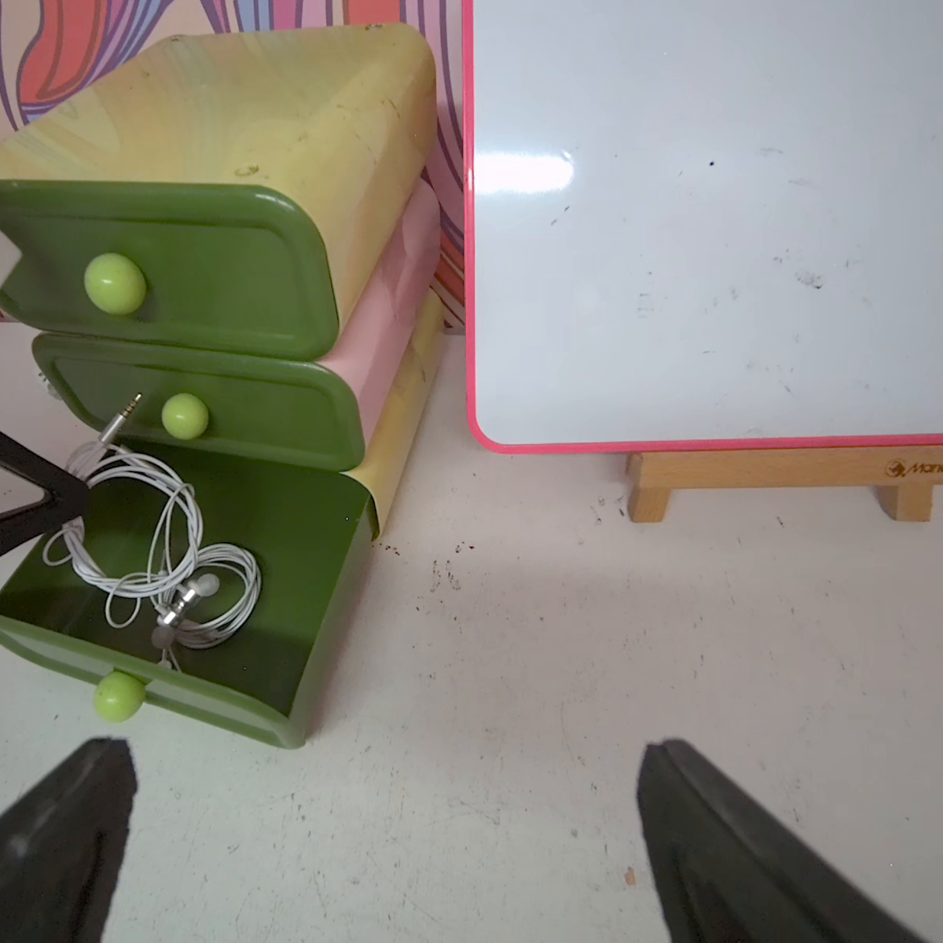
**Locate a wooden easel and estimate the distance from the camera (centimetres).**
column 818, row 474, 30.4 cm

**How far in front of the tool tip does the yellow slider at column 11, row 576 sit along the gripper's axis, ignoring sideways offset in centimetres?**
I don't see a yellow slider.

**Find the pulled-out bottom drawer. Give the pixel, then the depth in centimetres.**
column 319, row 555, 35.6 cm

